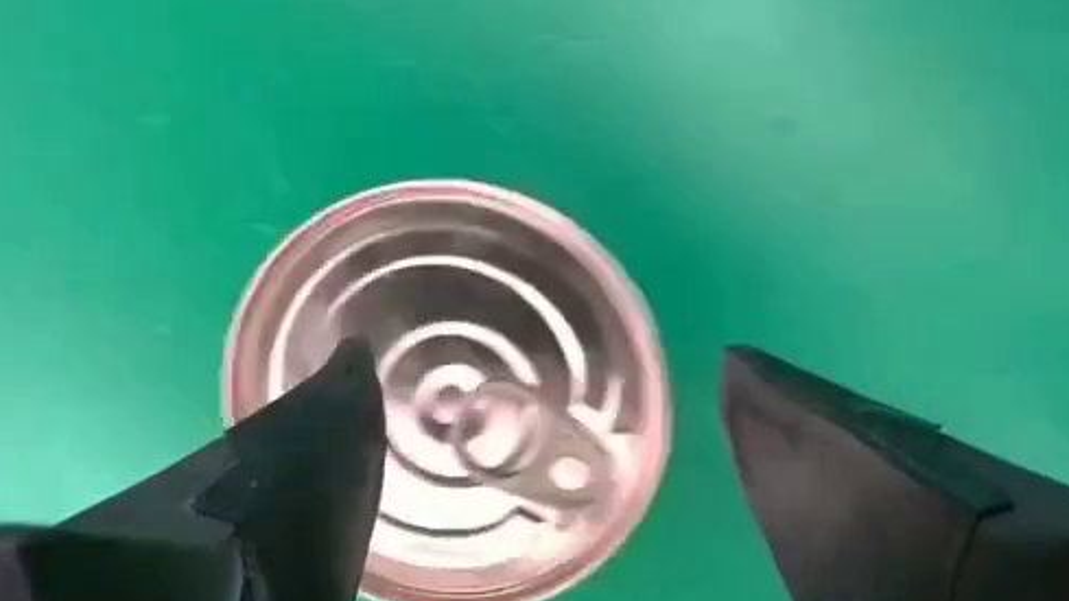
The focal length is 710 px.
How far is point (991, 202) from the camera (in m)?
0.16
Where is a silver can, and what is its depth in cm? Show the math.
Location: (444, 269)
Endpoints: (322, 215), (598, 566)
Size in the image = sqrt((598 - 322)^2 + (566 - 215)^2) = 447 px
Real size: about 8.4 cm
Depth = focal length * real size / size in the image = 710 * 8.4 / 447 = 13.3 cm
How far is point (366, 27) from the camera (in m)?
0.17
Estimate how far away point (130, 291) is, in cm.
18.6
